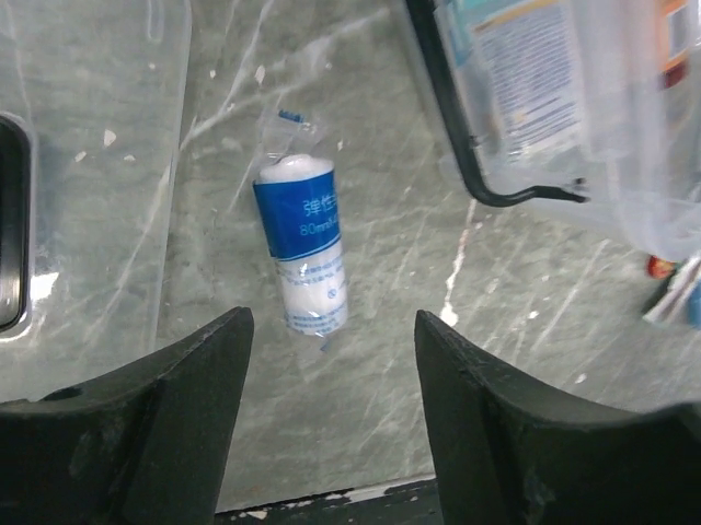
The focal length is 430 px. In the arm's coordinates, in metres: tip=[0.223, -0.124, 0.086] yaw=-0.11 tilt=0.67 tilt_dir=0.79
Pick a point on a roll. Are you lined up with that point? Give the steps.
Roll: pixel (307, 247)
Going straight down, the gripper lands at: (305, 273)
Gap right in the image ≈ 0.002 m
Gap up in the image ≈ 0.011 m
Image right, in the arm's axes = (cos(yaw), sin(yaw)) = (cos(-0.11), sin(-0.11)) = (0.994, -0.110)
Image up, in the arm's axes = (-sin(yaw), cos(yaw)) = (0.110, 0.994)
Move = gap right × image right + gap up × image up = 0.002 × (0.994, -0.110) + 0.011 × (0.110, 0.994) = (0.003, 0.011) m
Target = tip + move = (0.223, -0.124) + (0.003, 0.011) = (0.226, -0.113) m
Length of the move = √(0.003² + 0.011²) = 0.011 m
Lined up (within 0.02 m)? 0.011 < 0.02, so yes
